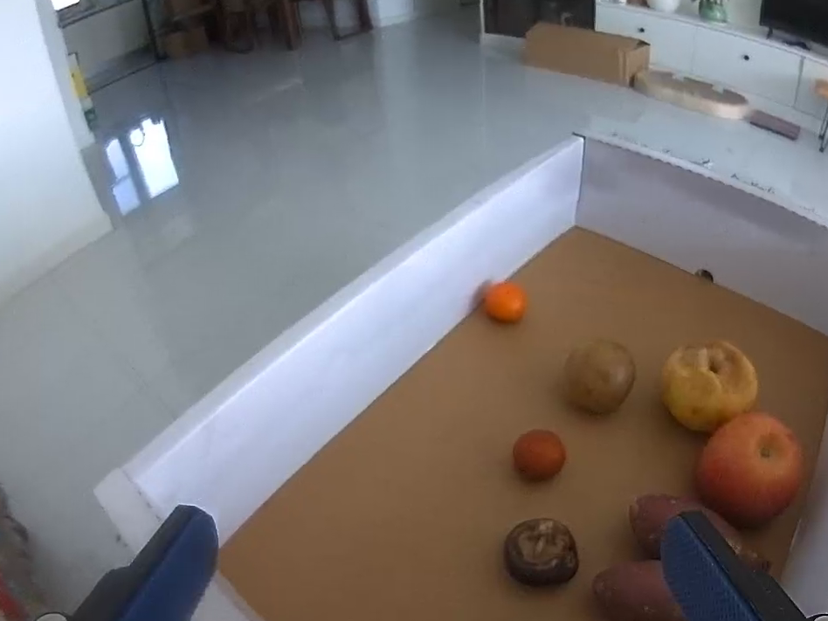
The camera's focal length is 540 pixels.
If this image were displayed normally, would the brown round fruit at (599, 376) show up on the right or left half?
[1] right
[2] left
[1]
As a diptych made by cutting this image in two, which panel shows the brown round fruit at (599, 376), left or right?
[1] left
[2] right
[2]
